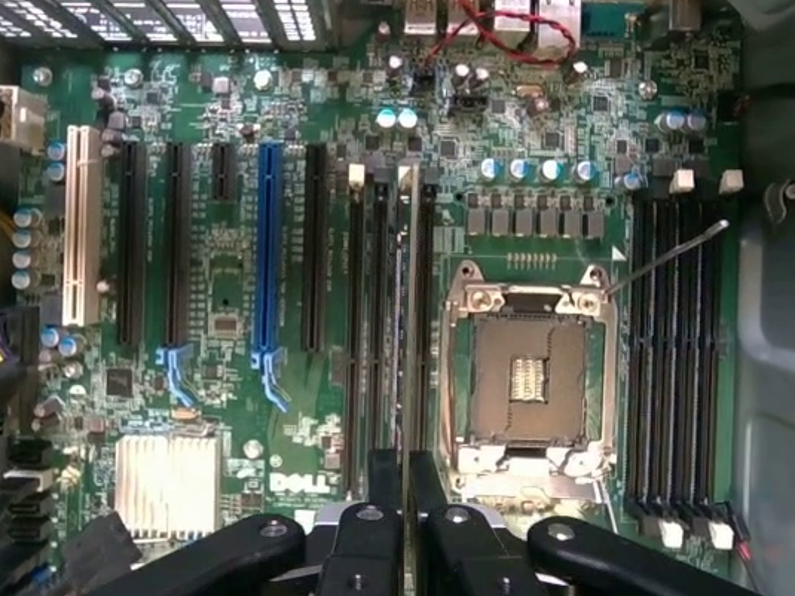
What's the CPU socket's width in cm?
About 7.8 centimetres
